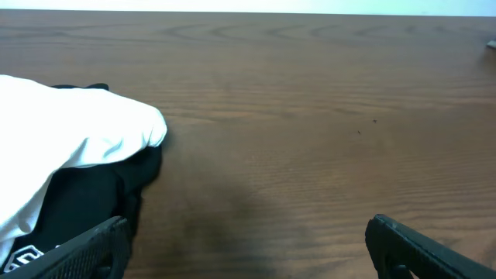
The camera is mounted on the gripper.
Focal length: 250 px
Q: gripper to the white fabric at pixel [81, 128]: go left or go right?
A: left
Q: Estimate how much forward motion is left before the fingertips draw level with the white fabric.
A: 0.103 m
